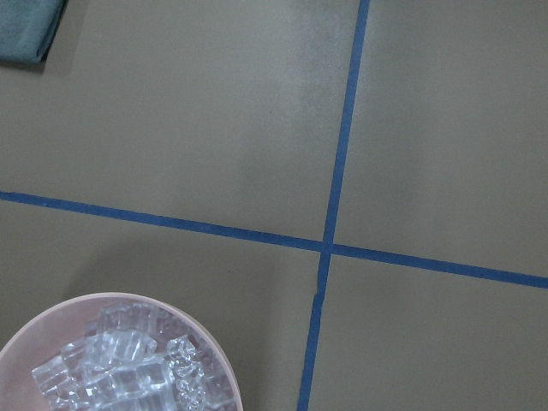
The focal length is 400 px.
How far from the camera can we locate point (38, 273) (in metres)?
0.40

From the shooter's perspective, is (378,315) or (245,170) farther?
(245,170)

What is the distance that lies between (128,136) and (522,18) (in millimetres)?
423

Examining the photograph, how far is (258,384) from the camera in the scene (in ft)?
1.22

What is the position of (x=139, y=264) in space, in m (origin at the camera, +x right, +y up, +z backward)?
(-0.135, -0.060, -0.394)

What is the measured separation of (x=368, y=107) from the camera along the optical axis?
39.9 cm

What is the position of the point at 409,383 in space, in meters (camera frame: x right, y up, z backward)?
(0.124, -0.165, -0.365)

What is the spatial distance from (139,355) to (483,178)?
0.35 meters

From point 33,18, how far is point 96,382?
372 millimetres

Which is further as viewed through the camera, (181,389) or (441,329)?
(441,329)

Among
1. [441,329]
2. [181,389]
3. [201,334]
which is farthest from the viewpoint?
[441,329]

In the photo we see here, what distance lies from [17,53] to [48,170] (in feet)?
0.42

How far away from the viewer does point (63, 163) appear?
41.2cm

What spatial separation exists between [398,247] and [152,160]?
260mm

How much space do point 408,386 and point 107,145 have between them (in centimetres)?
37.8

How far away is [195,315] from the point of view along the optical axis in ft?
1.26

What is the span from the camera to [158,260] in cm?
39.3

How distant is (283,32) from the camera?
0.41 meters

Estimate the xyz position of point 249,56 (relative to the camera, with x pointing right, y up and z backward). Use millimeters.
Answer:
(-27, 155, -414)

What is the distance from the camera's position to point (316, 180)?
39.4cm

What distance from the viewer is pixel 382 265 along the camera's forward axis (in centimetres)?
38.0

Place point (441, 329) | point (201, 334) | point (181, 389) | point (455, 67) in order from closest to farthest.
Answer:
point (201, 334) → point (181, 389) → point (441, 329) → point (455, 67)

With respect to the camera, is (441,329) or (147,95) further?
(147,95)
